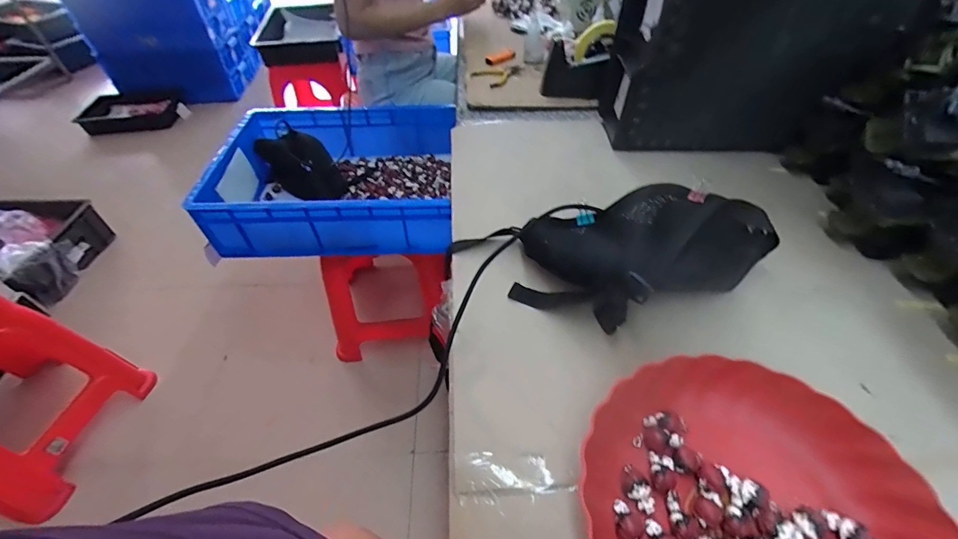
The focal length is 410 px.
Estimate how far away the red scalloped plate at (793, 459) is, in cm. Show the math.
Endpoints: (580, 499), (939, 499)
Real span ~ 26.7 cm
Apparent span = 939 - 580 = 359 px
Depth = focal length * real span / apparent span = 410 * 26.7 / 359 = 30.5 cm
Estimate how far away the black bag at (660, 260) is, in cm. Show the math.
Endpoints: (508, 296), (767, 217)
Real span ~ 29.9 cm
Apparent span = sqrt((767 - 508)**2 + (296 - 217)**2) = 271 px
Depth = focal length * real span / apparent span = 410 * 29.9 / 271 = 45.2 cm
